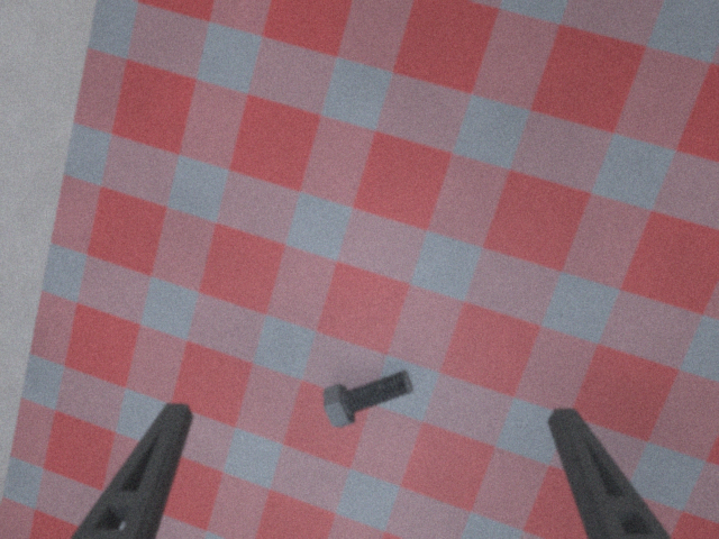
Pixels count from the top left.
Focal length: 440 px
**How far apart sideways are the gripper tips and the bolt @ (363, 396), and in what direction? Reply in plain English.**
It's 0.2 centimeters to the left.

**From the fingertips, how far forward (along the gripper axis) is the bolt @ (363, 396)? Reply in plain English.**
About 1.6 centimeters, forward only.

**is the spot at (156, 1) more right than the gripper fingers**
no

**How far does the arm still need to advance before the fingertips are even with the spot at (156, 1)? Reply in plain English.**
I'd say 10.3 centimeters.

**Given the gripper's current pointing direction, how far ahead of the fingertips is the spot at (129, 11)? Reply in plain English.**
That'd be 10.2 centimeters.

**Give me the side offset to the spot at (119, 125), measured from the fingertips. Reply in plain English.**
Close to 8.5 centimeters to the left.

**Which way is the spot at (129, 11), left or right of the gripper jaws? Reply in plain English.**
I'd say left.

